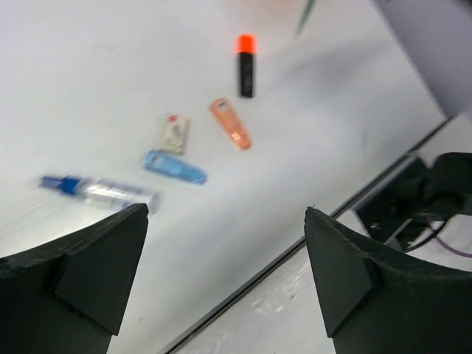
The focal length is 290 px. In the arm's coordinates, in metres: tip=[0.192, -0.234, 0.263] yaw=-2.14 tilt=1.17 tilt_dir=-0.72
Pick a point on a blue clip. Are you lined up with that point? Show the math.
Blue clip: pixel (175, 167)
Going straight down, the gripper lands at: (165, 238)
Offset right in the image: about 0.004 m
Offset up in the image: about 0.093 m
Image right, in the arm's axes = (cos(yaw), sin(yaw)) = (cos(-2.14), sin(-2.14)) = (-0.539, -0.842)
Image up, in the arm's axes = (-sin(yaw), cos(yaw)) = (0.842, -0.539)
Move = offset right * image right + offset up * image up = 0.004 * (-0.539, -0.842) + 0.093 * (0.842, -0.539) = (0.076, -0.053) m
Goal = tip + move = (0.192, -0.234) + (0.076, -0.053) = (0.268, -0.287) m
Length of the move = sqrt(0.076^2 + (-0.053)^2) = 0.093 m
Lined up (within 0.02 m)? 0.093 >= 0.02, so no
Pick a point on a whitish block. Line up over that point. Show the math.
Whitish block: pixel (175, 133)
Going straight down, the gripper lands at: (165, 238)
Offset right in the image: about 0.000 m
Offset up in the image: about 0.138 m
Image right, in the arm's axes = (cos(yaw), sin(yaw)) = (cos(-2.14), sin(-2.14)) = (-0.539, -0.842)
Image up, in the arm's axes = (-sin(yaw), cos(yaw)) = (0.842, -0.539)
Move = offset right * image right + offset up * image up = 0.000 * (-0.539, -0.842) + 0.138 * (0.842, -0.539) = (0.116, -0.074) m
Goal = tip + move = (0.192, -0.234) + (0.116, -0.074) = (0.308, -0.308) m
Length of the move = sqrt(0.116^2 + (-0.074)^2) = 0.138 m
Already lined up (within 0.02 m)? 0.138 >= 0.02, so no
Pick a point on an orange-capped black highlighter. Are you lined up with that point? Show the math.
Orange-capped black highlighter: pixel (246, 65)
Going straight down, the gripper lands at: (165, 238)
Offset right in the image: about 0.103 m
Offset up in the image: about 0.270 m
Image right, in the arm's axes = (cos(yaw), sin(yaw)) = (cos(-2.14), sin(-2.14)) = (-0.539, -0.842)
Image up, in the arm's axes = (-sin(yaw), cos(yaw)) = (0.842, -0.539)
Move = offset right * image right + offset up * image up = 0.103 * (-0.539, -0.842) + 0.270 * (0.842, -0.539) = (0.172, -0.232) m
Goal = tip + move = (0.192, -0.234) + (0.172, -0.232) = (0.364, -0.466) m
Length of the move = sqrt(0.172^2 + (-0.232)^2) = 0.289 m
Lined up (within 0.02 m)? 0.289 >= 0.02, so no
